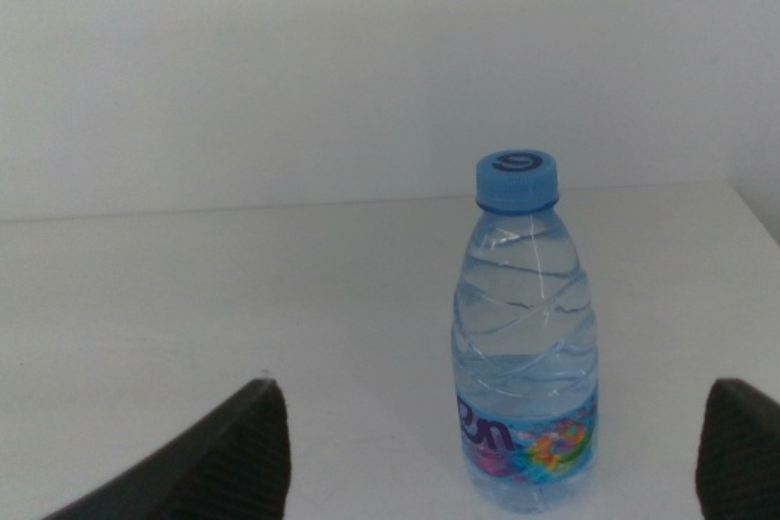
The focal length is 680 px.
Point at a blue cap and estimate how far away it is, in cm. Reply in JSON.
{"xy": [516, 175], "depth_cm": 24.8}
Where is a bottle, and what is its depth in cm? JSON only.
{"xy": [523, 325], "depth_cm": 26.8}
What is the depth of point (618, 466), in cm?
34.3
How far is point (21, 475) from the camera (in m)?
0.357
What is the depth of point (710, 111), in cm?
60.4
